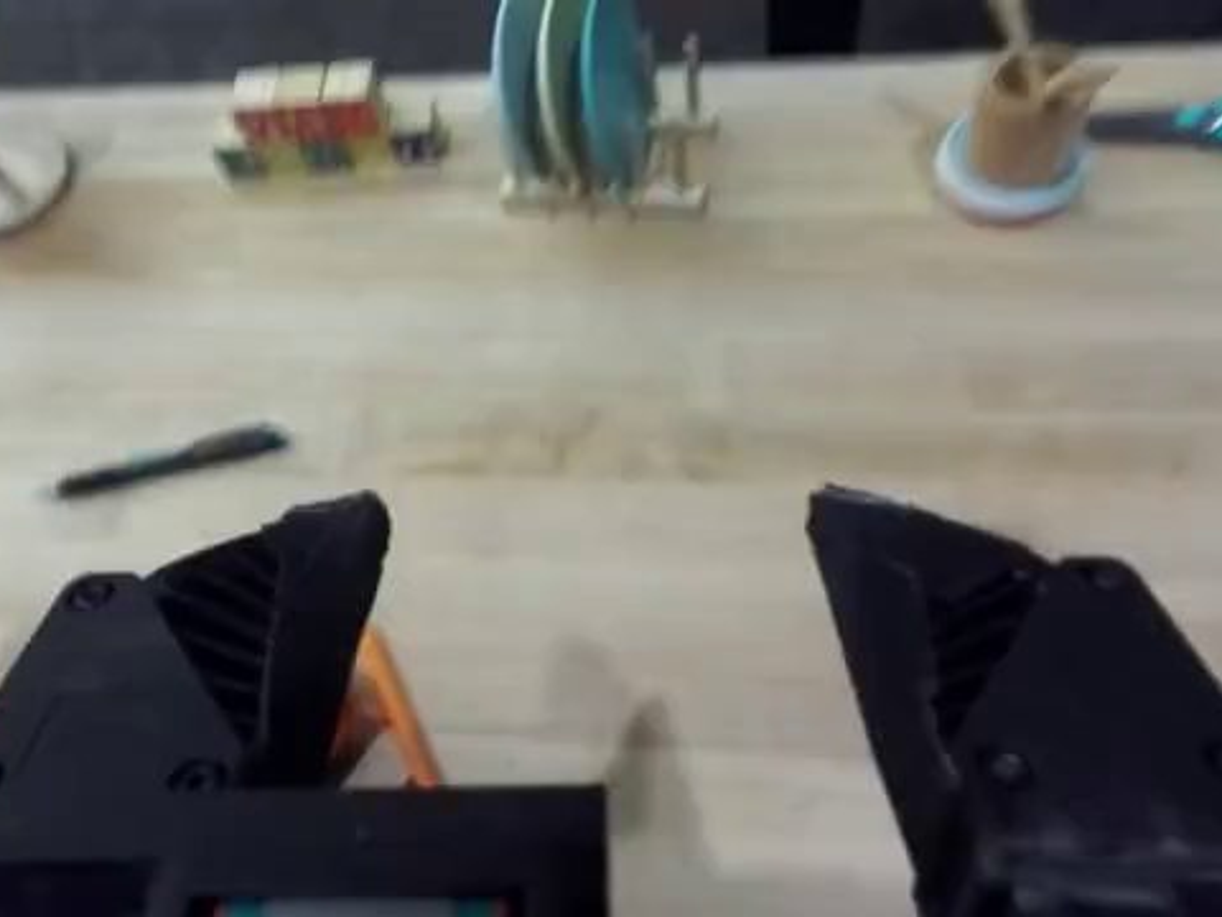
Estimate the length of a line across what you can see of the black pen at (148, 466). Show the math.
Actual size ~ 13.4 cm
Edge pixels: (53, 490), (283, 433)
Apparent size = sqrt((283 - 53)**2 + (490 - 433)**2) = 237 px
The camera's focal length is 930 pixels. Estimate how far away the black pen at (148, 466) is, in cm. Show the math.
Distance = focal length * actual size / apparent size = 930 * 13.4 / 237 = 52.6 cm
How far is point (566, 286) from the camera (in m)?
0.56
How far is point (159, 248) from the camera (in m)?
0.61
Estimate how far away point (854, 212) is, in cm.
55.9
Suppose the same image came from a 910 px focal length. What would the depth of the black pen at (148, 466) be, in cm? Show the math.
Distance = focal length * actual size / apparent size = 910 * 13.4 / 237 = 51.5 cm
